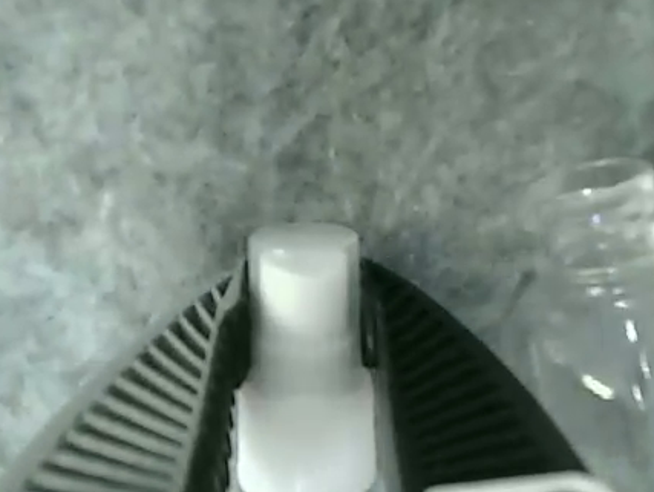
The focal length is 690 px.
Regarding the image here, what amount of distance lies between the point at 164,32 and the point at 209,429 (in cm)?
6.8

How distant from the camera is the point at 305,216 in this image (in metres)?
0.129

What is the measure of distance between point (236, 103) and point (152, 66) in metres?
0.016

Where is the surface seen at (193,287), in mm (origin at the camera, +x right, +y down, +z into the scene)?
(-25, 8, 132)

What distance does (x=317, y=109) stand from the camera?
4.82 inches

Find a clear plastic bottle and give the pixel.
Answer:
(605, 299)

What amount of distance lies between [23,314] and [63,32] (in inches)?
2.09

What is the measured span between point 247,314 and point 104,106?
0.045 meters

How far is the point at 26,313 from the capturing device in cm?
13.3

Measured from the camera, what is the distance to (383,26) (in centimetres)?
11.8

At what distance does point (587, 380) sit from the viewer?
13.7 cm

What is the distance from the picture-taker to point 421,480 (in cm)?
8.5

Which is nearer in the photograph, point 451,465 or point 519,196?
point 451,465

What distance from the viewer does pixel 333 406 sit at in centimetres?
12.3

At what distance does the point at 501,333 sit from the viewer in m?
0.136

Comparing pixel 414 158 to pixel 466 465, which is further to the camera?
pixel 414 158

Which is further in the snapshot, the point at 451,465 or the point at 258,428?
the point at 258,428

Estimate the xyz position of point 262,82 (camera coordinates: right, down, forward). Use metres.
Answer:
(-0.011, -0.029, 0.121)
